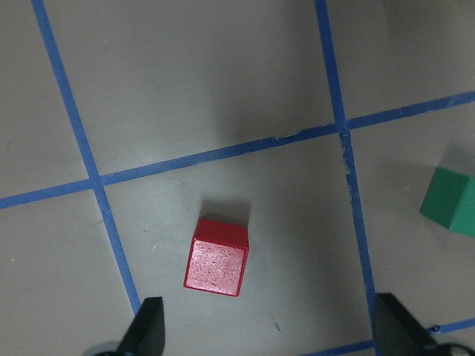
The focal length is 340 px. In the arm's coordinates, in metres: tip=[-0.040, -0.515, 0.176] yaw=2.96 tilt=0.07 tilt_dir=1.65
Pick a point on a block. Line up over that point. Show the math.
Block: pixel (220, 244)
Where the gripper would land: (250, 205)
Error right in the picture ~ -0.028 m
Error up in the picture ~ -0.021 m
Picture right, in the arm's axes = (cos(yaw), sin(yaw)) = (cos(2.96), sin(2.96)) = (-0.984, 0.181)
Picture up, in the arm's axes = (-sin(yaw), cos(yaw)) = (-0.181, -0.984)
Move = error right * picture right + error up * picture up = -0.028 * (-0.984, 0.181) + (-0.021) * (-0.181, -0.984) = (0.031, 0.016) m
Target = tip + move = (-0.040, -0.515) + (0.031, 0.016) = (-0.009, -0.499) m
Distance to move = sqrt(0.031**2 + 0.016**2) = 0.035 m
Lined up before the move (within 0.02 m)? 0.035 >= 0.02, so no
